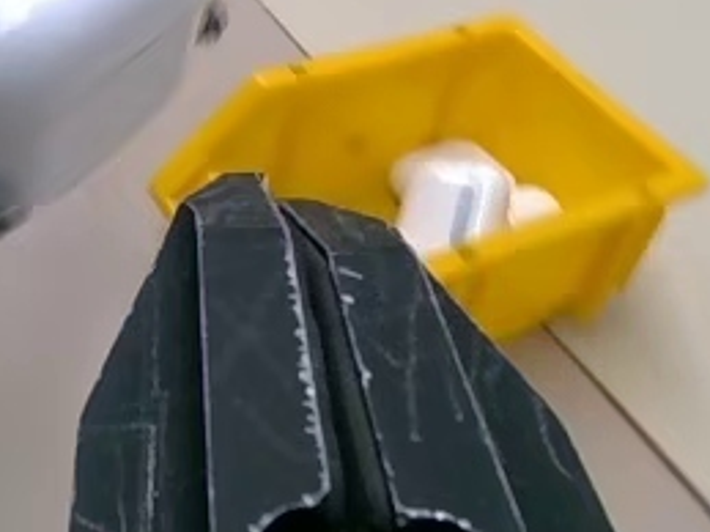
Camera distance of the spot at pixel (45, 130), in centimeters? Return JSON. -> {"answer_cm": 14.5}
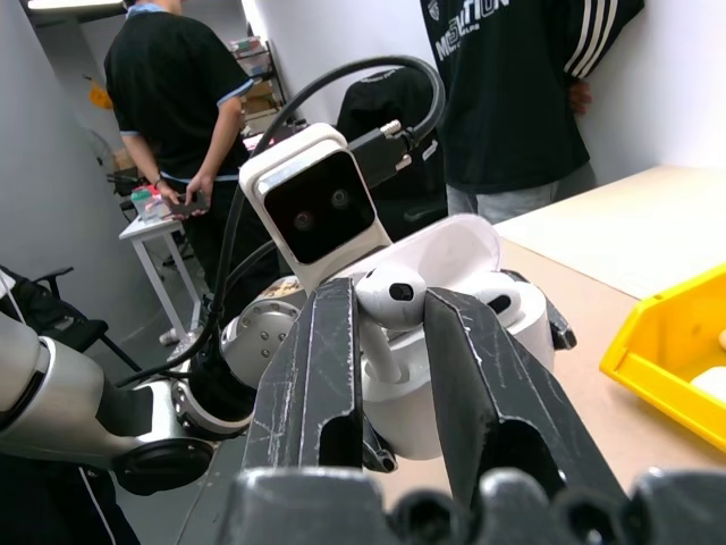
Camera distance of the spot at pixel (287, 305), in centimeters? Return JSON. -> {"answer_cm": 26.8}
